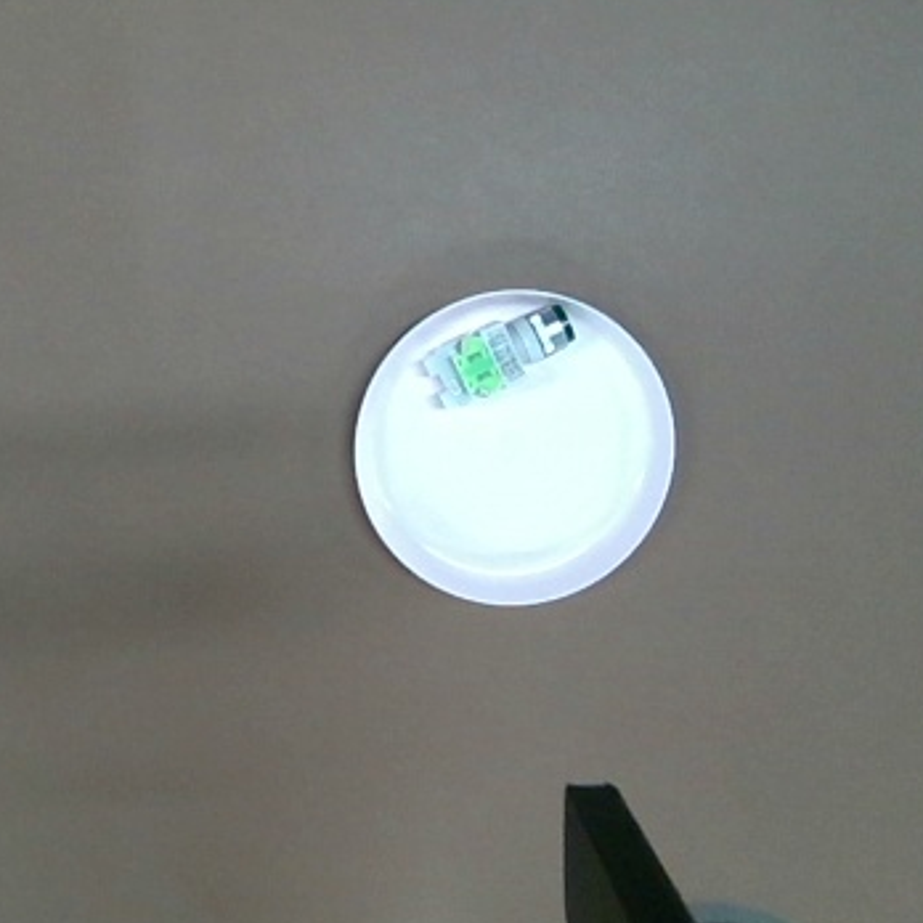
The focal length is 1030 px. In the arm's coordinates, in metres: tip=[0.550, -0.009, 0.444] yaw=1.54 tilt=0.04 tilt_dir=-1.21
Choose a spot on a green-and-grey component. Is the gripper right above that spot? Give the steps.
Green-and-grey component: at (492, 356)
Going straight down, the gripper lands at: (331, 435)
Gap right in the image ≈ 0.091 m
Gap up in the image ≈ 0.048 m
Image right, in the arm's axes = (cos(yaw), sin(yaw)) = (cos(1.54), sin(1.54)) = (0.031, 1.000)
Image up, in the arm's axes = (-sin(yaw), cos(yaw)) = (-1.000, 0.031)
Move = gap right · image right + gap up · image up = 0.091 · (0.031, 1.000) + 0.048 · (-1.000, 0.031) = (-0.045, 0.092) m
Goal = tip + move = (0.550, -0.009) + (-0.045, 0.092) = (0.505, 0.083) m
Distance to move = √((-0.045)² + 0.092²) = 0.102 m
Lined up (within 0.02 m)? 0.102 ≥ 0.02, so no
